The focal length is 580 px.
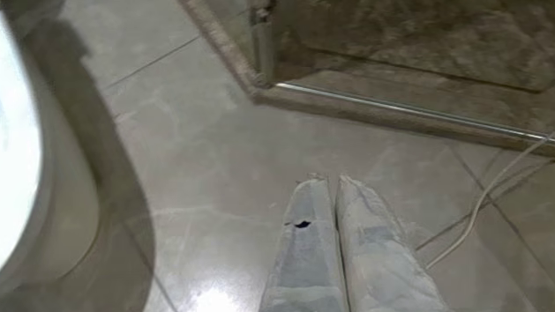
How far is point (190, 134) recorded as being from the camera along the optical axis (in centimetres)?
110.8

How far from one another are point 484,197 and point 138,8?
784mm

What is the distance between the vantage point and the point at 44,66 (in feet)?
3.848

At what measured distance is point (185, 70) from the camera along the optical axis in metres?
1.160

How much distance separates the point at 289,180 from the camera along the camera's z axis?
1.066m

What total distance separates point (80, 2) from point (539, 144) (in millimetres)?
949

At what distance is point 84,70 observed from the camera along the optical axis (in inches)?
45.99

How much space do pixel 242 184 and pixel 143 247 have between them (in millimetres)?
212

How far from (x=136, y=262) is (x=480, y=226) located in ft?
2.045

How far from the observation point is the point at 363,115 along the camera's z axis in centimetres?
109.4

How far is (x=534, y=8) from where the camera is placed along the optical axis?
1.171 meters

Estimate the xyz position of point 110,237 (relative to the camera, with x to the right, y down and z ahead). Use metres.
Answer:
(-0.303, 0.150, 1.035)

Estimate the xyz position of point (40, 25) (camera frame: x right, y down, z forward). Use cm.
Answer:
(-48.3, -26.3, 121.2)

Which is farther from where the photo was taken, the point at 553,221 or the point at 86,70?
the point at 86,70

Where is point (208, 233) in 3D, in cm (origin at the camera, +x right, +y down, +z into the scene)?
(-12.4, 14.2, 103.3)

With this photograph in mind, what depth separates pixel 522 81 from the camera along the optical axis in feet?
3.647

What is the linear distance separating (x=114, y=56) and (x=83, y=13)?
0.413 ft

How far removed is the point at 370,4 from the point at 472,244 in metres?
0.514

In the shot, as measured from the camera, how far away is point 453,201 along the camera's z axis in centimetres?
104.4

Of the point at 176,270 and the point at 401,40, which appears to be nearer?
the point at 176,270
